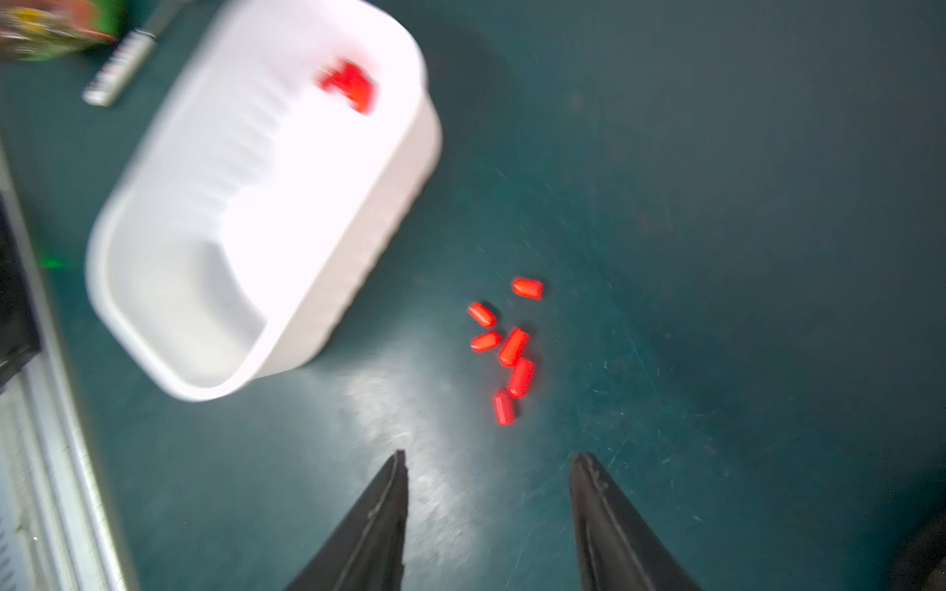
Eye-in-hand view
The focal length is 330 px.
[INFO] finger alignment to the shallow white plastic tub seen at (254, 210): left 7.9 inches; up 0.6 inches
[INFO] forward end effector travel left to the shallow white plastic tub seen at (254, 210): 8.9 inches
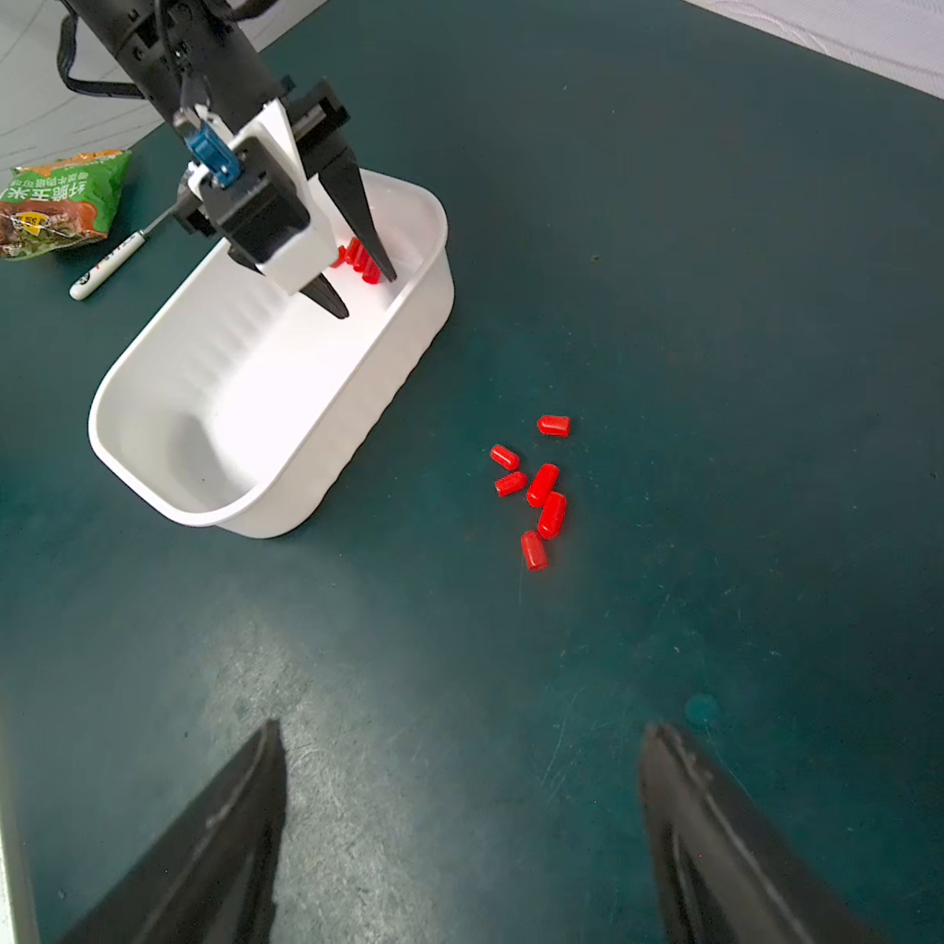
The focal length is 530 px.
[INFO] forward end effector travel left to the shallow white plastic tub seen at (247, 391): 13.0 inches
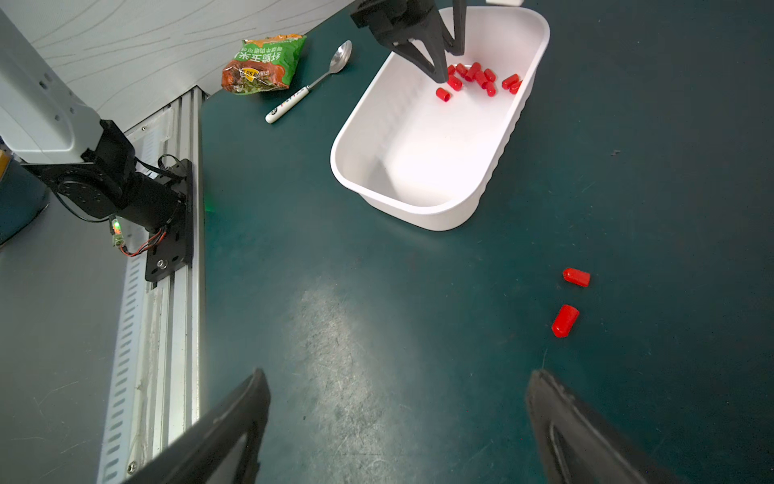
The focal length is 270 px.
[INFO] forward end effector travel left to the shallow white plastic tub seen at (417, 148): 11.7 inches
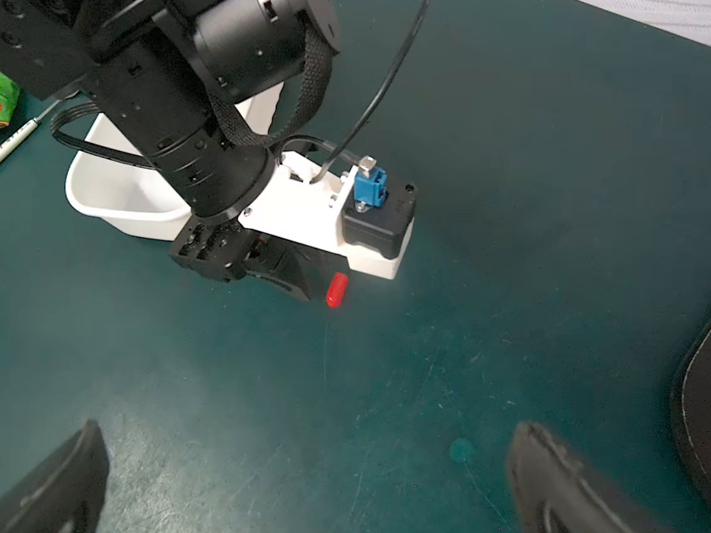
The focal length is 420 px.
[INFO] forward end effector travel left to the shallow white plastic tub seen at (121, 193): 13.6 inches
